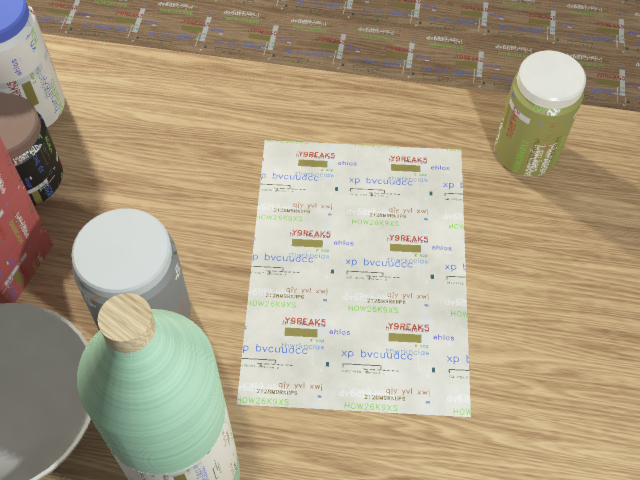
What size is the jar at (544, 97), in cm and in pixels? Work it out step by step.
Actual size ≈ 13.1 cm
Endpoints: (520, 173), (560, 52)
Size in pixels = √((560 − 520)² + (173 − 52)²) = 127 px
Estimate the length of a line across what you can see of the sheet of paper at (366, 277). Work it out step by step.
Actual size ≈ 20.9 cm
Endpoints: (251, 272), (465, 283)
Size in pixels = √((465 − 251)² + (283 − 272)²) = 214 px
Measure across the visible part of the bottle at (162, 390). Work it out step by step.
Actual size ≈ 8.5 cm
Endpoints: (85, 408), (219, 377)
Size in pixels = √((219 − 85)² + (408 − 377)²) = 138 px
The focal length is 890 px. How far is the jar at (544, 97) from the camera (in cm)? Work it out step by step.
Depth = focal length × actual size / size in pixels = 890 × 13.1 / 127 = 91.8 cm
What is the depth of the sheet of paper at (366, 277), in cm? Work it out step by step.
Depth = focal length × actual size / size in pixels = 890 × 20.9 / 214 = 86.9 cm
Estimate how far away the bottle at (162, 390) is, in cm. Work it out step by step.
Depth = focal length × actual size / size in pixels = 890 × 8.5 / 138 = 54.8 cm
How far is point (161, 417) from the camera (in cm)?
53.8
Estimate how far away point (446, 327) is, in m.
0.840
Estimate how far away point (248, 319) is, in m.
0.842
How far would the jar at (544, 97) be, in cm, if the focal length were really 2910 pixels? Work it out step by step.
Depth = focal length × actual size / size in pixels = 2910 × 13.1 / 127 = 300.2 cm
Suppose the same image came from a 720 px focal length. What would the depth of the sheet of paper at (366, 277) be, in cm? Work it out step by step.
Depth = focal length × actual size / size in pixels = 720 × 20.9 / 214 = 70.3 cm
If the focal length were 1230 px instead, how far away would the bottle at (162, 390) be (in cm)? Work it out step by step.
Depth = focal length × actual size / size in pixels = 1230 × 8.5 / 138 = 75.8 cm
